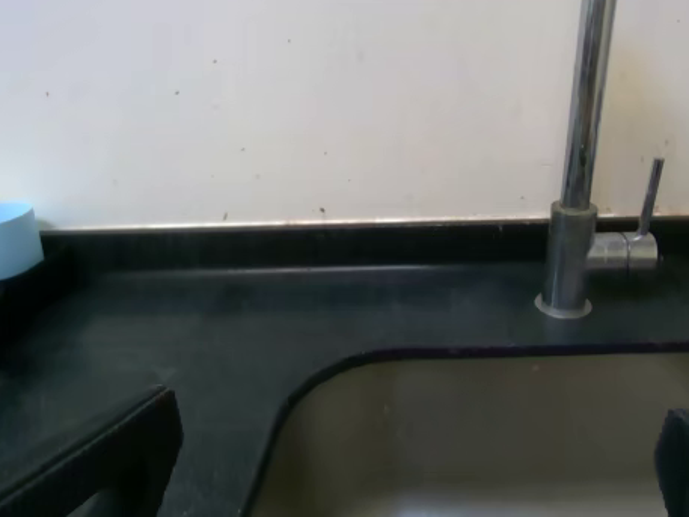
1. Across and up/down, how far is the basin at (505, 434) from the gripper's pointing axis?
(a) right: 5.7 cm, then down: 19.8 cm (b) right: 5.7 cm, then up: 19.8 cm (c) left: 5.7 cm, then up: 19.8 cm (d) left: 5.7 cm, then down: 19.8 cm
a
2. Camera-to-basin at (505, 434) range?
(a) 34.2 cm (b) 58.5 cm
a
